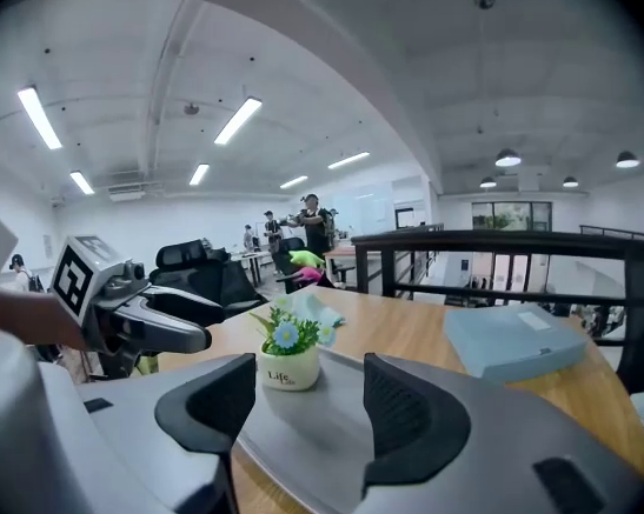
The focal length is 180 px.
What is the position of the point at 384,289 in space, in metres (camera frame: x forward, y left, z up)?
(0.830, -0.303, -0.157)

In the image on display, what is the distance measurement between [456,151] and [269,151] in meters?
5.41

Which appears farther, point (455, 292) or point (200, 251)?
point (200, 251)

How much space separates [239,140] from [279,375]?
4963mm

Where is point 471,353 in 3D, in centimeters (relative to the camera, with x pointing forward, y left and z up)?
(27.7, -31.1, -19.3)

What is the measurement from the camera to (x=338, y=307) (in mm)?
691

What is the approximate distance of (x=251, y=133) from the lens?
352.7 cm

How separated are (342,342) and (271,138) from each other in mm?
4891

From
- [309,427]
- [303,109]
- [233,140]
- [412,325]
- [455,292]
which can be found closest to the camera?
[309,427]

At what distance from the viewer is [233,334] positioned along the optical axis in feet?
1.75

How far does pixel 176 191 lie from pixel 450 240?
235.30 inches

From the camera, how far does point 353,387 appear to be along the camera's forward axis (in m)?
0.29

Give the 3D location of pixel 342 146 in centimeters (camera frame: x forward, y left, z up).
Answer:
(467.6, -58.9, 316.8)

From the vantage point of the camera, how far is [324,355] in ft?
1.28

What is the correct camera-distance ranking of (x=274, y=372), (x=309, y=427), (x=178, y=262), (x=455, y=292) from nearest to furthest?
(x=309, y=427)
(x=274, y=372)
(x=455, y=292)
(x=178, y=262)

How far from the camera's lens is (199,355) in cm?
40.8

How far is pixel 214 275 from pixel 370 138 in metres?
5.03

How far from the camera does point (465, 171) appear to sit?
4.79m

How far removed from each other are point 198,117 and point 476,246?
170.92 inches

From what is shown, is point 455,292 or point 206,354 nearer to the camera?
point 206,354

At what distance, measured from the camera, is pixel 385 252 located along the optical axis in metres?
0.79

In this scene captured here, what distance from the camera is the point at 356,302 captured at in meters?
0.72

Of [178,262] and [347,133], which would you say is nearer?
[178,262]
